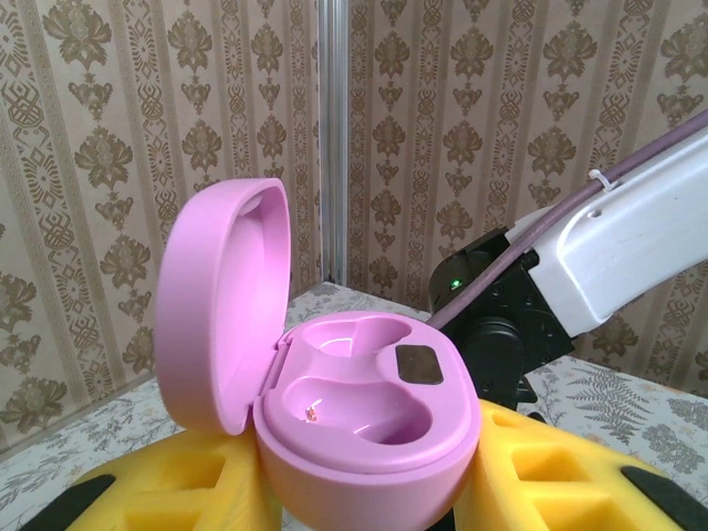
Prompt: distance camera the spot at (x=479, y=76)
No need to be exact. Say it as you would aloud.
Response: Twenty-six inches.

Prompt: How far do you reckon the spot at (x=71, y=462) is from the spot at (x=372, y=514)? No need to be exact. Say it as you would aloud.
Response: Twenty-one inches.

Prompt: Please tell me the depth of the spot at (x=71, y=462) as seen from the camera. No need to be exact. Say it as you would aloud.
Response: Eighteen inches.

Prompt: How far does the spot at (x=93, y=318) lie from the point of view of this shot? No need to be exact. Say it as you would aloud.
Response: Twenty-two inches.

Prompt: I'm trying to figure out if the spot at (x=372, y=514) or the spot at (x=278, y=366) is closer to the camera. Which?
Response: The spot at (x=372, y=514).

